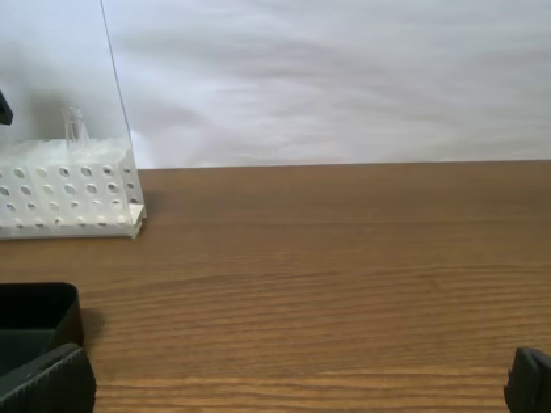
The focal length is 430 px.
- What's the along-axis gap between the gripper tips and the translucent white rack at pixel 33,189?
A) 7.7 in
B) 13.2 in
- B
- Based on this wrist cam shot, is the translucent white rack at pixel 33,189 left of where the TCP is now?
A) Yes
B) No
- A
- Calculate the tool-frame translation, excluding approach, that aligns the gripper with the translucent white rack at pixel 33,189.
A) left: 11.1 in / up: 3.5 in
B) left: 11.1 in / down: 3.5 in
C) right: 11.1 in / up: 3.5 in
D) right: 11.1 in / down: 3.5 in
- B
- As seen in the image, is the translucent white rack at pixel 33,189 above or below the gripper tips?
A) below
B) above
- B
